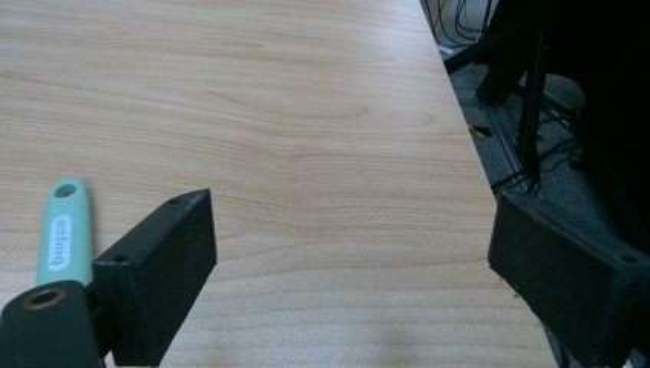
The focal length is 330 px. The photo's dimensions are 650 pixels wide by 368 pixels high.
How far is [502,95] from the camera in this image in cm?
127.8

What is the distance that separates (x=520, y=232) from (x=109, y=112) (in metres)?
0.199

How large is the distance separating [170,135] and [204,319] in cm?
9.9

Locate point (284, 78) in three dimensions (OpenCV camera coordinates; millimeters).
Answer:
(-26, -68, 216)

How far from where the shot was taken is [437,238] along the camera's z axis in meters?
0.156

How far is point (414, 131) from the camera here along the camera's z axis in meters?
0.201

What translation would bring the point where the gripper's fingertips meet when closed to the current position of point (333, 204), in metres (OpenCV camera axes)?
(-0.004, 0.004, 0.048)

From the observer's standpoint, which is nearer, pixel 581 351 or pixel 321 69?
pixel 581 351

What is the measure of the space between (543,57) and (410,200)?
1110 mm

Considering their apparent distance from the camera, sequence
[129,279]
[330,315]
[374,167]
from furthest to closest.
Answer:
[374,167]
[330,315]
[129,279]

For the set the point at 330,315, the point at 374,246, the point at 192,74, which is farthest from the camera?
the point at 192,74

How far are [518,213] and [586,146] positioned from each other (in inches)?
50.24

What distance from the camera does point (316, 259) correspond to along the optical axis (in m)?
0.142

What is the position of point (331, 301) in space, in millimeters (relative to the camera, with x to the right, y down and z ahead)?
(3, 47, 132)

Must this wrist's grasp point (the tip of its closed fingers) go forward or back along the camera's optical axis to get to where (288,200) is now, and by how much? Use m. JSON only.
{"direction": "forward", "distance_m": 0.046}

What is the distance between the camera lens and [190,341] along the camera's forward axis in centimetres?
11.7

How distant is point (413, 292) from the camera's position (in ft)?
0.453

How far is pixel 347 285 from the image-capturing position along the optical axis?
5.38 inches

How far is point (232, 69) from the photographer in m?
0.215

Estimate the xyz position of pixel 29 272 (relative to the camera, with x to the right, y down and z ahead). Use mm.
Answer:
(-111, 33, 125)

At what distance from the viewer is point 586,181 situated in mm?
1144

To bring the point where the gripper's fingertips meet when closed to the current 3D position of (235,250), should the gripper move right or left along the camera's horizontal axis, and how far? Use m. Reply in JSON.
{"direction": "left", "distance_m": 0.046}

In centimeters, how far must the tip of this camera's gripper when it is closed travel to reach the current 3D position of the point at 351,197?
5.2

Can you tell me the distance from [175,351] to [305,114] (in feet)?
0.446

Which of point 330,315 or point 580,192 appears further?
point 580,192

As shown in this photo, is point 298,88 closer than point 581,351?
No

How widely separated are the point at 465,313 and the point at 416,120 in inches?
4.61
